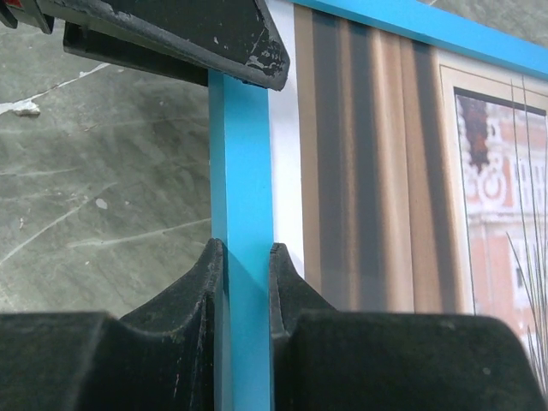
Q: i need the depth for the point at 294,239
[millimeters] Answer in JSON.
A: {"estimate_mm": 159}
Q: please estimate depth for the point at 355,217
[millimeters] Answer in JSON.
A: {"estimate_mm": 179}
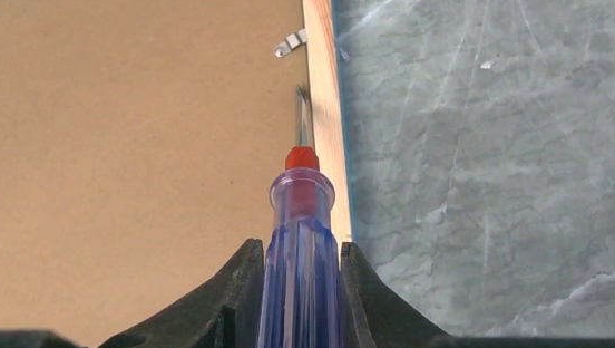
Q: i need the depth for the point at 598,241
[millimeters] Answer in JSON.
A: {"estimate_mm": 230}
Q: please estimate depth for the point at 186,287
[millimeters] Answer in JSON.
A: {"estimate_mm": 260}
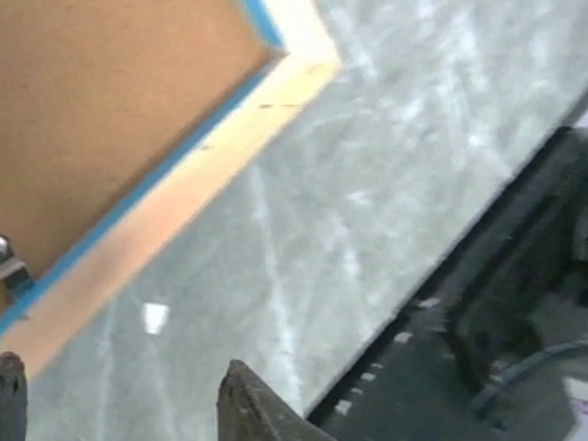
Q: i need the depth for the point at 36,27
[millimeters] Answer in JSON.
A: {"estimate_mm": 188}
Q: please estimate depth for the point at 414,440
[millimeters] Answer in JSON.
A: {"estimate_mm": 302}
